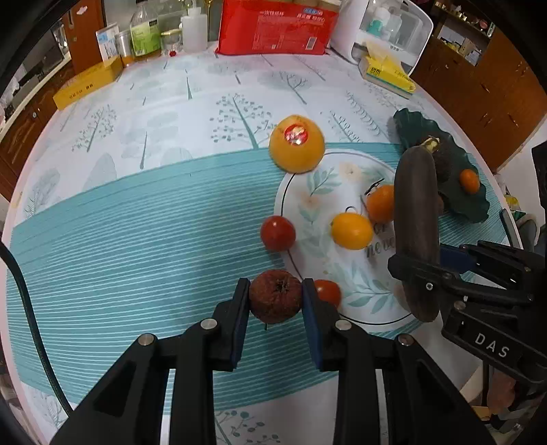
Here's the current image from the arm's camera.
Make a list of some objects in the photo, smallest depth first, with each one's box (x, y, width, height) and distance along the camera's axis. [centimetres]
- red tomato: [314, 279, 28, 28]; 14.0 cm
- red tomato: [260, 215, 36, 37]; 15.2 cm
- yellow tomato: [331, 213, 42, 37]; 15.9 cm
- yellow tomato: [269, 115, 56, 58]; 16.7 cm
- small orange fruit: [366, 185, 28, 39]; 17.4 cm

